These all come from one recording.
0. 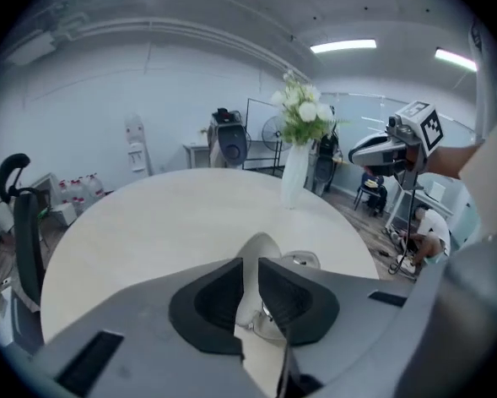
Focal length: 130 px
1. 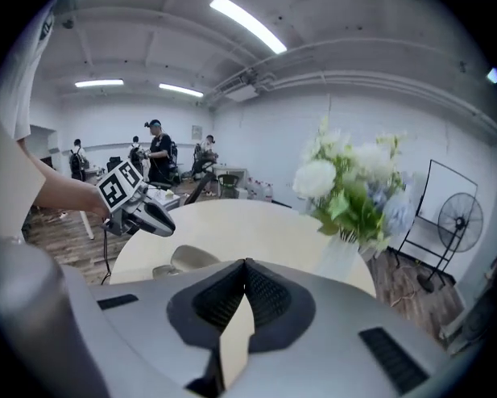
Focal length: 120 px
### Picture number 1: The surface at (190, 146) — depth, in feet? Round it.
about 14 feet

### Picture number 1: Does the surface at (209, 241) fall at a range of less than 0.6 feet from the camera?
no

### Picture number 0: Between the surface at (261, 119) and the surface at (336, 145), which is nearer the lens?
the surface at (336, 145)

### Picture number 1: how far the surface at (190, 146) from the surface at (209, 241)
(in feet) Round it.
about 16 feet

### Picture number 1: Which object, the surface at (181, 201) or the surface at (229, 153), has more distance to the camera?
the surface at (229, 153)

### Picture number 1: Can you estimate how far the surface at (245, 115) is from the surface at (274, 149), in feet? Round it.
about 5 feet

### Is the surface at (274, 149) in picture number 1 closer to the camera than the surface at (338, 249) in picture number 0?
no

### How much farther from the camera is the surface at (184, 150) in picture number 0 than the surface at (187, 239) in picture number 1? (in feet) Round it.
6 feet

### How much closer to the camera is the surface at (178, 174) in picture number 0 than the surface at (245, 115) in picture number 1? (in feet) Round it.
9 feet

